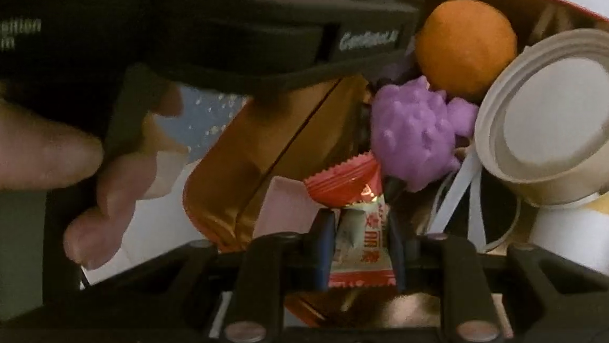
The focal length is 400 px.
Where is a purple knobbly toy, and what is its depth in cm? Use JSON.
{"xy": [417, 129], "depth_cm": 16.7}
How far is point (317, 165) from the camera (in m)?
0.222
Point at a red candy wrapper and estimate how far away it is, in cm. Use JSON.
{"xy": [351, 186], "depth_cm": 13.4}
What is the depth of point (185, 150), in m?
0.139
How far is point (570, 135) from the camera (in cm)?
13.1
